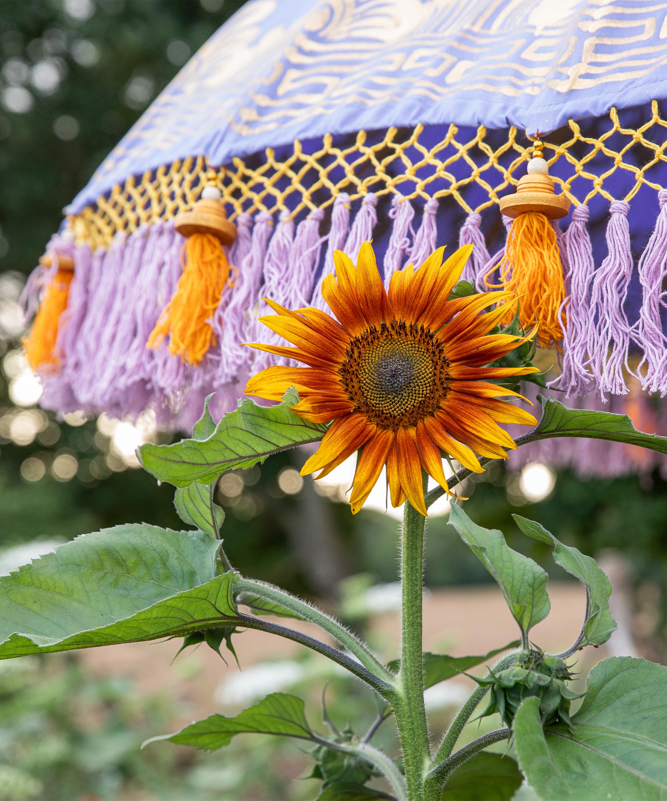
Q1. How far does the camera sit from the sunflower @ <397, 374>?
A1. 56.9 centimeters

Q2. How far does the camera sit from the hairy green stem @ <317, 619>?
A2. 60.5 centimeters

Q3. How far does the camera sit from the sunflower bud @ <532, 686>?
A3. 53.0 centimeters

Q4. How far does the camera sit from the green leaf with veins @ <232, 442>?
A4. 55.8 centimeters

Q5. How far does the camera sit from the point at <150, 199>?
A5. 82.4 centimeters

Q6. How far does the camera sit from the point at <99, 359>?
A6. 81.3 centimeters

